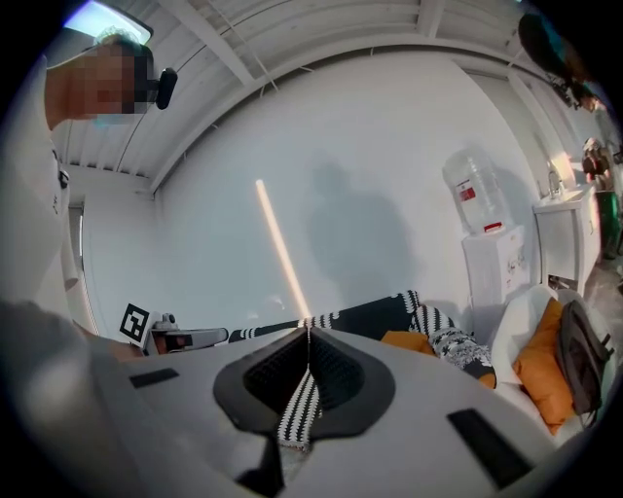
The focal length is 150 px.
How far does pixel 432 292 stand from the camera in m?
0.79

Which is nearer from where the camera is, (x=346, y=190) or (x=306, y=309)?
(x=346, y=190)

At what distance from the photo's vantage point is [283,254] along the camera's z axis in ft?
3.37

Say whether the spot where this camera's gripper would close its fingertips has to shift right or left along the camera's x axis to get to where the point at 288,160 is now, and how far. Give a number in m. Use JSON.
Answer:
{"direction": "left", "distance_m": 0.169}

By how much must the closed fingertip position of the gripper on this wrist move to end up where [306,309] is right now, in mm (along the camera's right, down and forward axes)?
(-42, 347, 916)

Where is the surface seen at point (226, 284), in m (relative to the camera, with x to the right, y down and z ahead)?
(-0.777, 0.273, 1.203)

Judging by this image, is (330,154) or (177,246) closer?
(330,154)

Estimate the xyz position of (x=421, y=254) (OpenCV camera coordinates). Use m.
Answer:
(0.666, 0.001, 0.795)

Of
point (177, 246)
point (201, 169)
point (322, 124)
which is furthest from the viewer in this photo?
point (177, 246)

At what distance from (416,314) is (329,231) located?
0.72 meters

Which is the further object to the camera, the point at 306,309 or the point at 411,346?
the point at 306,309

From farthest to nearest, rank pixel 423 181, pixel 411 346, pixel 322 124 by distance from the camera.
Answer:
pixel 322 124, pixel 423 181, pixel 411 346

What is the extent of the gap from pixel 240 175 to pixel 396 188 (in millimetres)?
1173

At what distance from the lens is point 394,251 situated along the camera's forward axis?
0.84 meters

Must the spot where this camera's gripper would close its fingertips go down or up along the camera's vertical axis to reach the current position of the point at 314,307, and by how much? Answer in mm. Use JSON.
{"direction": "down", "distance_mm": 325}

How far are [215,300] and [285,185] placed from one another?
1.24 metres

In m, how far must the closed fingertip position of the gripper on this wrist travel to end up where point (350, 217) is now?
0.86

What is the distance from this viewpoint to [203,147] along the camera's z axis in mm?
1184

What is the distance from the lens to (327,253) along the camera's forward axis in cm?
94.7

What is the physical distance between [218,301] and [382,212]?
5.149 ft

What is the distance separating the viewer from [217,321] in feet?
4.25

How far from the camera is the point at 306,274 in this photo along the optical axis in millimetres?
999

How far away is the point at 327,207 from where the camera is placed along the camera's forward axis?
36.22 inches

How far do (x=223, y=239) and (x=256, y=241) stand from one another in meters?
0.36

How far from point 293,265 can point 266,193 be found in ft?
1.87

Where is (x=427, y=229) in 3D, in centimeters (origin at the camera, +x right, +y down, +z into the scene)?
(70.6, -15.5, 77.1)

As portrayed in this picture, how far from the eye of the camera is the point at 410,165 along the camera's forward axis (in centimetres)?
75.6
